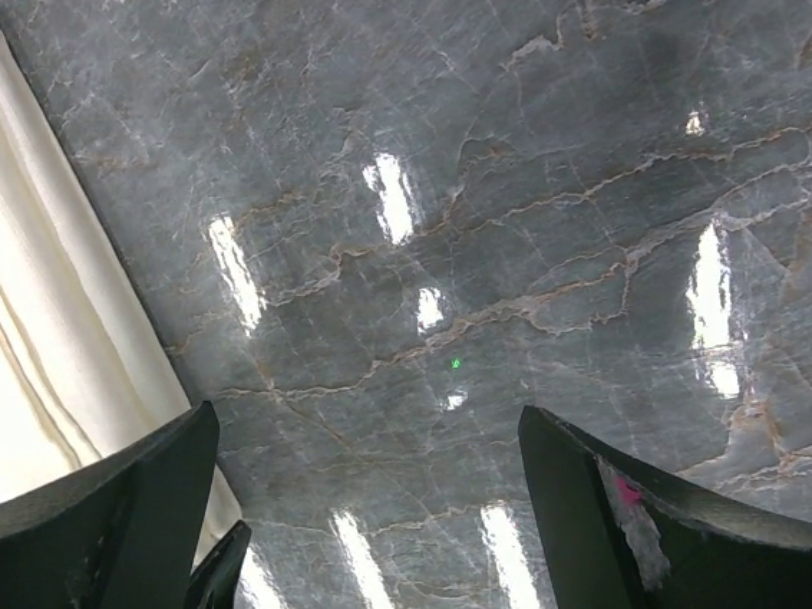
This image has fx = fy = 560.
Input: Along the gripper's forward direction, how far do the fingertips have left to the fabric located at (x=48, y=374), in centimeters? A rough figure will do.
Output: about 9 cm
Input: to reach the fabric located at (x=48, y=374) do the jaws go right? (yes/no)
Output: no
